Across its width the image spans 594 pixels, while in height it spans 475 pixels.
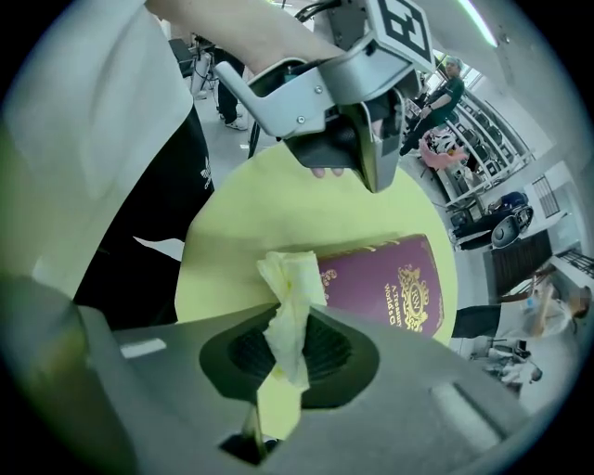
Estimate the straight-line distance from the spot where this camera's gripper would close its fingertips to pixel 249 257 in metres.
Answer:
0.08

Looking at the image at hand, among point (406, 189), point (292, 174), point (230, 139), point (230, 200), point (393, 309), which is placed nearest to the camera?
point (393, 309)

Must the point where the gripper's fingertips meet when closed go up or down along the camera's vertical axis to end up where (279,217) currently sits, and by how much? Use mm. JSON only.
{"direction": "up", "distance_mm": 76}

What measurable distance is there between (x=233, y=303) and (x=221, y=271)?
0.132 ft

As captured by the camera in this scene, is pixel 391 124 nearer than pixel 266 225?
Yes

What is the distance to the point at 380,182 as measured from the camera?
4.98 inches

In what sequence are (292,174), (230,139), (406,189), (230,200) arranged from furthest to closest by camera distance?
(230,139) > (406,189) > (292,174) > (230,200)

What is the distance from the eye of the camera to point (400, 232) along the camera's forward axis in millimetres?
229

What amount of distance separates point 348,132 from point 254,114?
9.5 cm

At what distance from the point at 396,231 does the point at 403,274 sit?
0.11 meters

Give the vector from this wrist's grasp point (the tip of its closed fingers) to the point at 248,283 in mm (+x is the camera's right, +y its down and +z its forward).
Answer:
(-46, 4, 47)

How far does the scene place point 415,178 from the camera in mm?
1707

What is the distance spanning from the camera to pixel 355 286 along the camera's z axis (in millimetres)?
128

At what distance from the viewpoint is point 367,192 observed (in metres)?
0.24

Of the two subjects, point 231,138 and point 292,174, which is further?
point 231,138

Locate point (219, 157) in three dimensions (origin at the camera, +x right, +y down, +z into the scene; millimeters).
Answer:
(-661, -688, 1073)

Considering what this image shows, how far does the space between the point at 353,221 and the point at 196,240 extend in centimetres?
22.6

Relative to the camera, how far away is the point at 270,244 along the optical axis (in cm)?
17.3

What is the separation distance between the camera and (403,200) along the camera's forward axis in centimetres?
26.4

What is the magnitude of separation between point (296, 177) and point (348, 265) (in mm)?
157

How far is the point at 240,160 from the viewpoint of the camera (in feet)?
3.62

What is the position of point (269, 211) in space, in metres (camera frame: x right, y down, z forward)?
(-0.033, -0.032, 0.188)

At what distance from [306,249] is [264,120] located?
0.15 m

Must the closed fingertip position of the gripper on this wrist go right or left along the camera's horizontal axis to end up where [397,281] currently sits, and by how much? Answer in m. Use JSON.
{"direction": "right", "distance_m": 0.131}

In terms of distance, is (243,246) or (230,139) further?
(230,139)

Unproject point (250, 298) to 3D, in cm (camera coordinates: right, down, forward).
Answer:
(-5.0, 7.4, 14.9)

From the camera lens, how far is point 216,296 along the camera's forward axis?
0.464 ft
